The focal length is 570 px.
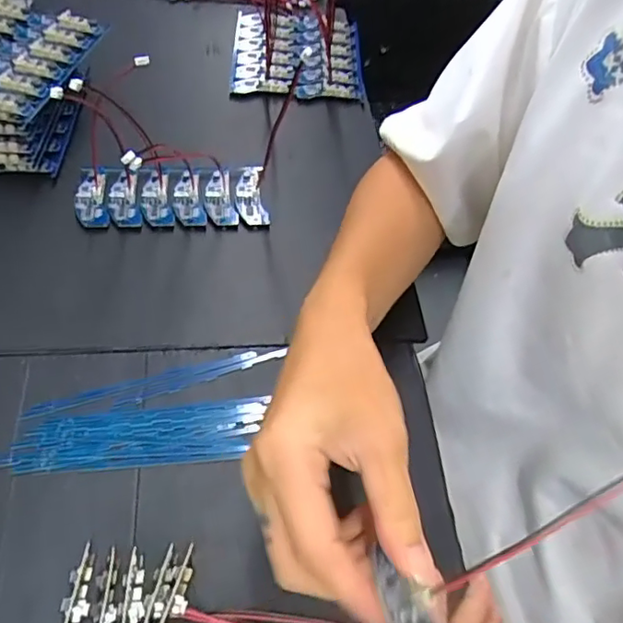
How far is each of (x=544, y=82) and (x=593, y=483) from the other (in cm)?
22.8

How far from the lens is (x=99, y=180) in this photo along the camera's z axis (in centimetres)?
48.0

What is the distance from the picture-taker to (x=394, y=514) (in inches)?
9.11

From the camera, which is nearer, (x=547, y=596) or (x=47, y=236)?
(x=547, y=596)

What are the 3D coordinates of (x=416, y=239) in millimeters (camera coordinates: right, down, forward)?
(70, -49, 381)

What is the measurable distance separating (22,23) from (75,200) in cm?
18.2

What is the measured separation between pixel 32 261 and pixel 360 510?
1.032ft

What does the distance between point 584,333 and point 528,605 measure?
0.234 metres

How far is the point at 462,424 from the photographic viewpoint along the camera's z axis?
425 mm

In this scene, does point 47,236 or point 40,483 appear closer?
point 40,483

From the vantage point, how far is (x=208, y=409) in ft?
1.254

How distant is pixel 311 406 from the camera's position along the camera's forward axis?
242 mm

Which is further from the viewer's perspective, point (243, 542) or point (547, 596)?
point (547, 596)

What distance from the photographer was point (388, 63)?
5.175 ft

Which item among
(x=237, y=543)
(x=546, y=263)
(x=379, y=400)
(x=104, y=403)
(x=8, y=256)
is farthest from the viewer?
(x=8, y=256)

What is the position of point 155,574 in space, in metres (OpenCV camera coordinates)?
(-0.086, 0.144, 0.311)

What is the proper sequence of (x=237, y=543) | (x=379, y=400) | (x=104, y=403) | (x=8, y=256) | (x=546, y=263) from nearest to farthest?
1. (x=379, y=400)
2. (x=546, y=263)
3. (x=237, y=543)
4. (x=104, y=403)
5. (x=8, y=256)

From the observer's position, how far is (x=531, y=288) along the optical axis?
317mm

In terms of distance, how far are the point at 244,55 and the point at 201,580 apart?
0.523m

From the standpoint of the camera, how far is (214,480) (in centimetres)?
35.3

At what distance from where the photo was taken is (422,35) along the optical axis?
5.293 ft

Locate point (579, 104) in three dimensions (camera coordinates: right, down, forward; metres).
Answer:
(0.126, -0.097, 0.266)

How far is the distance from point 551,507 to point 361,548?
17.8cm
